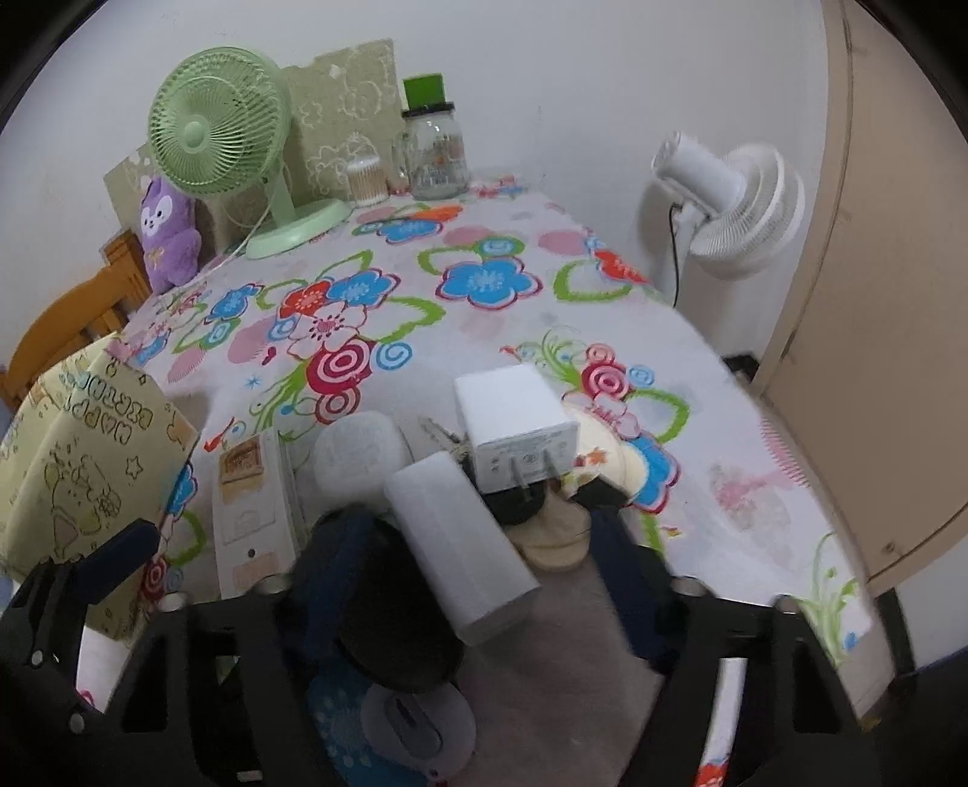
The direction the long white power strip must move sideways to be horizontally centred in the image is right.
Moving the white plug adapter over to the round white speaker requires a horizontal shift in the frame to the left.
the on-screen vertical direction for getting the white plug adapter to the white rectangular block at (459,545) is down
To place the white rectangular block at (459,545) at the long white power strip, the robot would have to move it horizontally to the left in the image.
